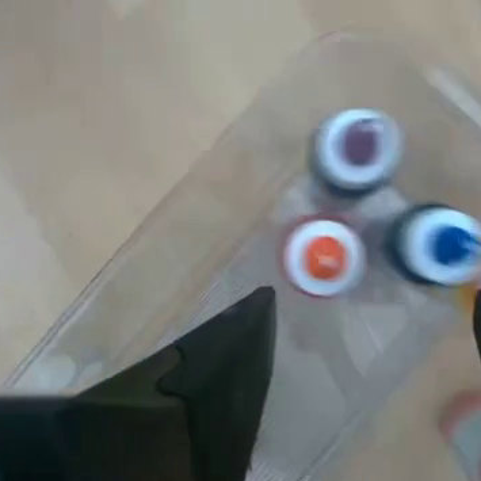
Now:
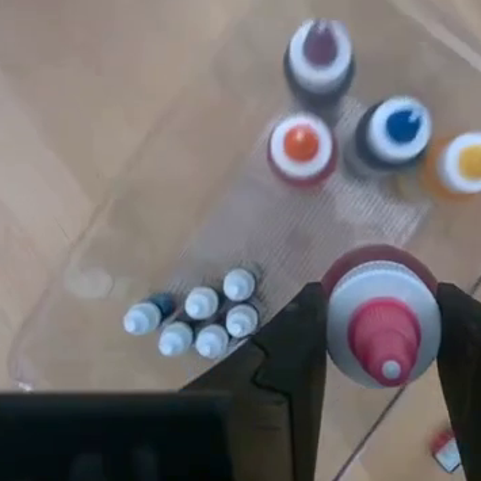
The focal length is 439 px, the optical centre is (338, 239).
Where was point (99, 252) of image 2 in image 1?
[73, 340]
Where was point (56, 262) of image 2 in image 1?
[21, 349]
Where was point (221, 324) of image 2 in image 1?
hidden
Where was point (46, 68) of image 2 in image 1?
[28, 126]
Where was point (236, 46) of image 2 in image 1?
[248, 113]
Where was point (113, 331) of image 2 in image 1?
hidden
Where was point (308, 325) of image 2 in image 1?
on the gripper
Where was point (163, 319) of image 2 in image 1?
hidden
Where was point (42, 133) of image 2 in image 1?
[17, 199]
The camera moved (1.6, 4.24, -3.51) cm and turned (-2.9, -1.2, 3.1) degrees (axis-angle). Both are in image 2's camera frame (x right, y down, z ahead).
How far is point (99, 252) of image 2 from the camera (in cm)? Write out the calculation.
Match in image 1: (73, 340)
Lens distortion: small
Without the rotation = (73, 340) rotated by (2.9, 1.2, -3.1) degrees = (93, 329)
Parallax in y = 329 - 252 = 77 px
Pixels from centre = 329 - 239 = 90 px
Depth = (focal length · move down - pixels from centre · move ahead) / parallax = (439 · 4.24 - 90 · (-3.51)) / 77 = (1861.36 - (-315.9)) / 77 = 2177.26 / 77 = 28.3 cm
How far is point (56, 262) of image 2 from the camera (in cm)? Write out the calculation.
Match in image 1: (21, 349)
Lens distortion: small
Without the rotation = (21, 349) rotated by (2.9, 1.2, -3.1) degrees = (44, 340)
Parallax in y = 340 - 262 = 78 px
Pixels from centre = 340 - 239 = 101 px
Depth = (focal length · move down - pixels from centre · move ahead) / parallax = (439 · 4.24 - 101 · (-3.51)) / 78 = (1861.36 - (-354.51)) / 78 = 2215.87 / 78 = 28.4 cm
